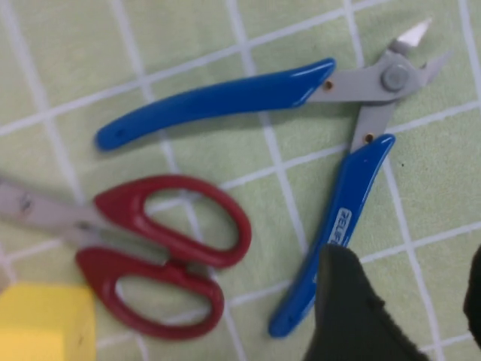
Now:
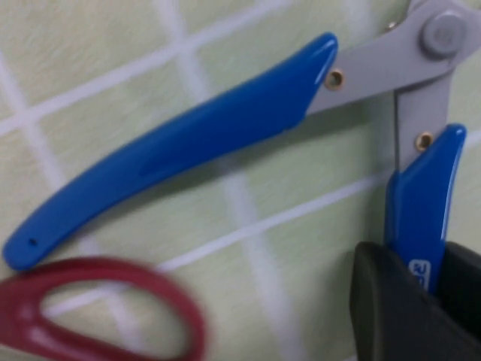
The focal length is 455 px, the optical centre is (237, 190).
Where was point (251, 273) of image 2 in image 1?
[278, 196]
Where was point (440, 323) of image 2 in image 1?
on the gripper
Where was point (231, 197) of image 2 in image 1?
[267, 144]
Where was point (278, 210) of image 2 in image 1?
[298, 155]
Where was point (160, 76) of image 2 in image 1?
[228, 64]
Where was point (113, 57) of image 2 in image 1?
[200, 51]
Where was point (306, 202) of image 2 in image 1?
[316, 150]
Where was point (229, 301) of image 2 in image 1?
[262, 214]
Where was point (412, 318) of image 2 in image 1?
on the gripper
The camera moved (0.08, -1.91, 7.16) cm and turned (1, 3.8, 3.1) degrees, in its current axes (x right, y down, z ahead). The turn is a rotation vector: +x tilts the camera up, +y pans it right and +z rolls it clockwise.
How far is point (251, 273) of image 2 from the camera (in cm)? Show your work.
Match in image 1: (278, 196)
Lens distortion: small
With the camera's turn undone = (278, 196) rotated by (-1, -3.8, -3.1) degrees = (248, 203)
Disparity in y = 203 − 273 = -70 px
Pixels from centre = 203 − 190 = 13 px
Depth = (focal length × move down − pixels from centre × move ahead) / disparity = (455 × (-1.91) − 13 × 7.16) / (-70) = (-869.05 − 93.08) / (-70) = -962.13 / (-70) = 13.7 cm
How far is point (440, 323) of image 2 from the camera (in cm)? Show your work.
Match in image 1: it moves with the camera, so can't triangulate
Depth ≈ 7.5 cm
